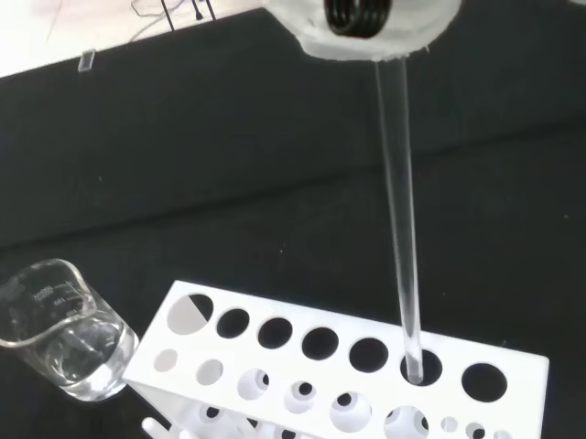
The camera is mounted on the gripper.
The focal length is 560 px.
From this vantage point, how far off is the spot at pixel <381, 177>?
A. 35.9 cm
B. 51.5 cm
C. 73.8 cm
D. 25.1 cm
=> B
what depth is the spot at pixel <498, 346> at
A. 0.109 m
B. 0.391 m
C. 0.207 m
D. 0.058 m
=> B
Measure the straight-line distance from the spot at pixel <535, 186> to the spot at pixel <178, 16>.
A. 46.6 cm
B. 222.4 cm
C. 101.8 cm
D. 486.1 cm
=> B
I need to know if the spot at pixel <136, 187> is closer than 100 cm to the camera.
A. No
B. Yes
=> B
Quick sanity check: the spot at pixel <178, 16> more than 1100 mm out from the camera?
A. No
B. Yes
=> B
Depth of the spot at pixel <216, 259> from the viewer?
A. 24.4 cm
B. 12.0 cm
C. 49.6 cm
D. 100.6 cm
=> C
